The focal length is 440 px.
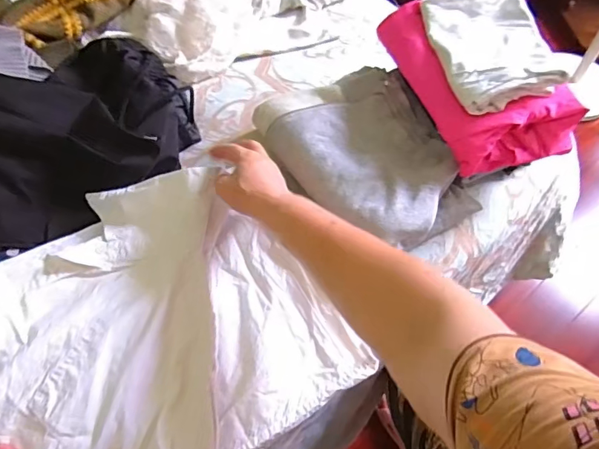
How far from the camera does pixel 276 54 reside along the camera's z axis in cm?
82.3

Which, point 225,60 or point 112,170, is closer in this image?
point 112,170

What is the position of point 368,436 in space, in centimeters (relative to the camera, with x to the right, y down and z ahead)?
(16.1, 49.5, 99.3)

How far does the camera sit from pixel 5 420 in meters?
0.468

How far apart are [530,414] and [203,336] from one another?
0.374 meters

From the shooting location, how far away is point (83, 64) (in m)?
0.730

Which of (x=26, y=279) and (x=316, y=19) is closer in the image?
(x=26, y=279)

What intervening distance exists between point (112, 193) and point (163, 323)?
0.669 ft

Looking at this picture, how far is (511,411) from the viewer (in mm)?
221

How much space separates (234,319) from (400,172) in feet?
0.950

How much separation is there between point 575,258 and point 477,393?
4.404ft

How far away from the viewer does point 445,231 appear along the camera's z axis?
0.615 m

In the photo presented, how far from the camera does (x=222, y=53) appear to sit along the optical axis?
0.801m

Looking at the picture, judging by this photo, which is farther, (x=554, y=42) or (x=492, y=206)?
(x=554, y=42)

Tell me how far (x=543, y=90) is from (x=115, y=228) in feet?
1.916

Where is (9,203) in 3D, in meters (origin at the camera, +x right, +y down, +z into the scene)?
(-0.375, -0.026, 0.607)

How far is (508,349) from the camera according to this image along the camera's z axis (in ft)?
0.860

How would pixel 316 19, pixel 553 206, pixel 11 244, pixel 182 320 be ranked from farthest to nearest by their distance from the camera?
pixel 316 19, pixel 553 206, pixel 11 244, pixel 182 320

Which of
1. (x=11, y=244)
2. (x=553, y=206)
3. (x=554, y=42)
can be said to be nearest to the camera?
(x=11, y=244)

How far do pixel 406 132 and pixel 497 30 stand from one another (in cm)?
18.7

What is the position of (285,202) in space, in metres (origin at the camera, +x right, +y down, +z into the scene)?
(-0.013, -0.023, 0.466)

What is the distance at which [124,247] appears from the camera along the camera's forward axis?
1.890 feet

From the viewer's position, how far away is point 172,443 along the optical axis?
444 mm
